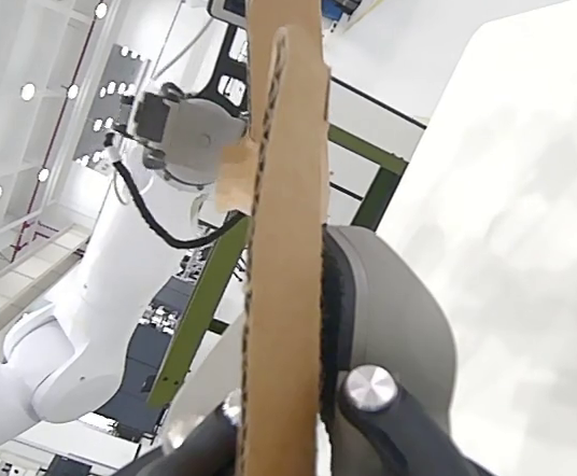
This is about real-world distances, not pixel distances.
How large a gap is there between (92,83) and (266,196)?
258.44 inches

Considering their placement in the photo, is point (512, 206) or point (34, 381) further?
point (34, 381)

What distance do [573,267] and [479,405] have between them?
0.369 feet

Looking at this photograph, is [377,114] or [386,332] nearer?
[386,332]

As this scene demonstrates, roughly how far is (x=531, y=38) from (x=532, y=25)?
0.059 feet

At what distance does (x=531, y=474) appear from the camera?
26.6 centimetres

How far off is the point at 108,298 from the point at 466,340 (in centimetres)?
31.4

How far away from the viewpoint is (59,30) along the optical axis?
5.611 metres

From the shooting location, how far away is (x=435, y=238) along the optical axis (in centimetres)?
48.0

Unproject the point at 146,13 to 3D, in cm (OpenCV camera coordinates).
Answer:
(-156.2, -249.3, 577.2)

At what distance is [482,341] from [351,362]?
294 mm

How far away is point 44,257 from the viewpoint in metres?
6.191

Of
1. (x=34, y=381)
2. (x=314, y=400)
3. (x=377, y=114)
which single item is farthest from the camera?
(x=377, y=114)

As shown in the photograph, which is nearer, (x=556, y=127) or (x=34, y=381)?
(x=556, y=127)

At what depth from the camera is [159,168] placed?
31.7cm

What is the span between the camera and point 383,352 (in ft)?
0.308

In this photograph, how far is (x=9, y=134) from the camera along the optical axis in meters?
5.722

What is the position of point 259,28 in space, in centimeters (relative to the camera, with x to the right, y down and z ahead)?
(-0.7, -4.8, 11.6)

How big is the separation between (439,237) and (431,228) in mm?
26

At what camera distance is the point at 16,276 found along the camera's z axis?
19.663ft

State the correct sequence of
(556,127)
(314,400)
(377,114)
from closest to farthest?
(314,400) < (556,127) < (377,114)

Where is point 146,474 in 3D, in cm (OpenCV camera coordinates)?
(-2.1, 3.4, 7.3)

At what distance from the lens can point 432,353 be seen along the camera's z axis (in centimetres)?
9.4
